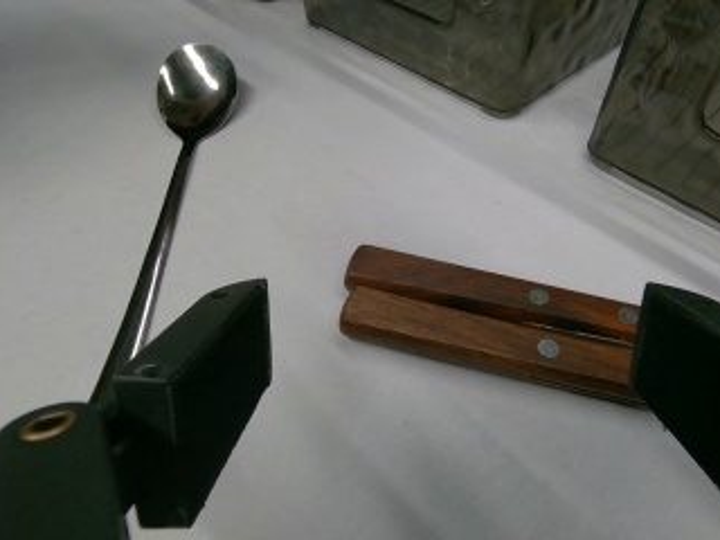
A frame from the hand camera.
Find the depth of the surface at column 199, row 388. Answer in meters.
Approx. 0.067 meters.
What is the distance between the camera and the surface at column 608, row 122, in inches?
Approx. 7.1 inches.
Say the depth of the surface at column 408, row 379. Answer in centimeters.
Approx. 14.2 centimeters.
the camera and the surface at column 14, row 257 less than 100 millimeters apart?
No.
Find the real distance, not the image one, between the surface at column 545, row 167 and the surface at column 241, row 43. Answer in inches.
Approx. 7.3 inches.
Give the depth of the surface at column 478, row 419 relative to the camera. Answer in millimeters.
Approx. 132 millimeters.
